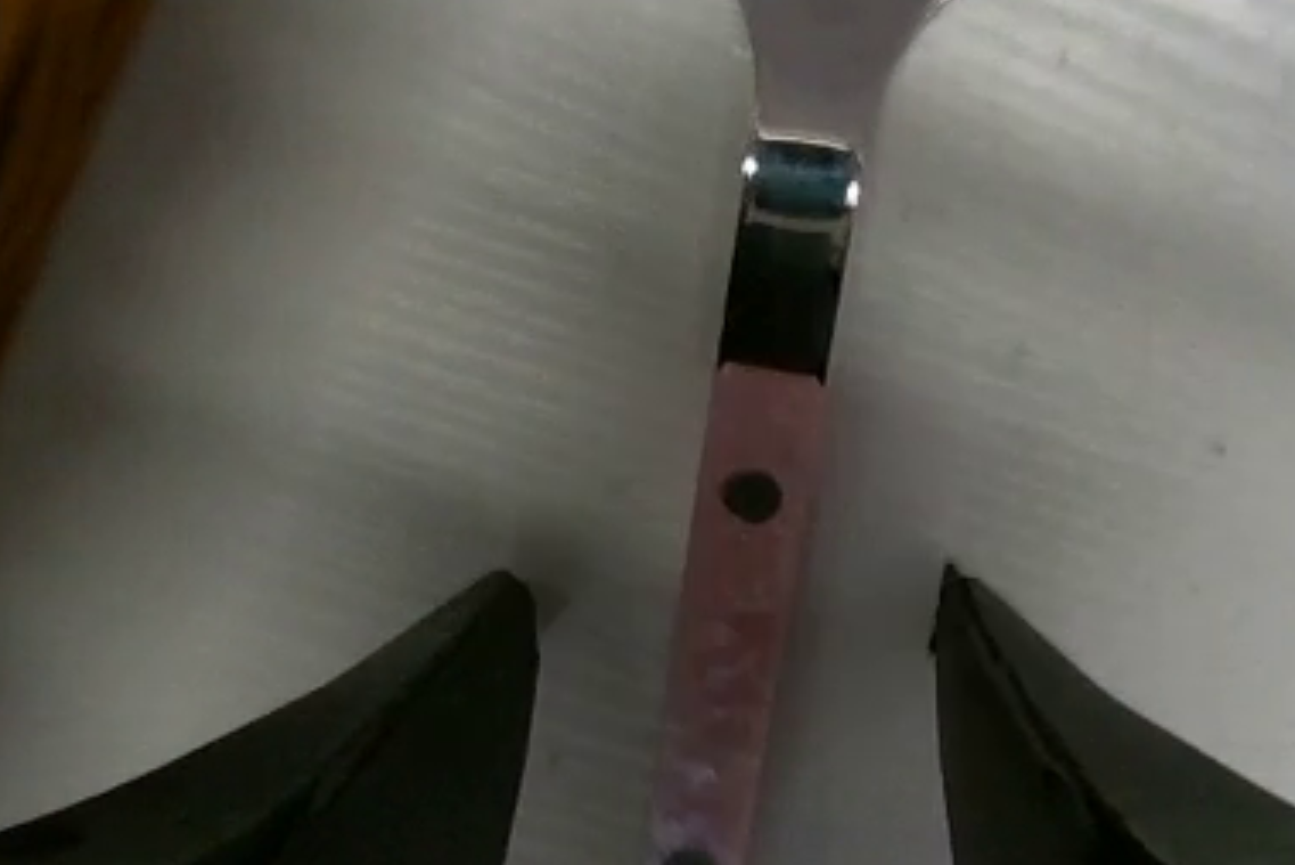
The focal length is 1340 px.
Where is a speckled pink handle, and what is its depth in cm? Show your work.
Position in the image: (739, 562)
Edge pixels: (655, 800), (752, 816)
Span in the image = sqrt((752 - 655)^2 + (816 - 800)^2) = 98 px
Actual span: about 1.1 cm
Depth = focal length * actual span / span in the image = 1340 * 1.1 / 98 = 15.0 cm
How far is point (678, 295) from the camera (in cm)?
14.1
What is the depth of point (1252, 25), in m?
0.132
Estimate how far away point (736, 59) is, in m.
0.134
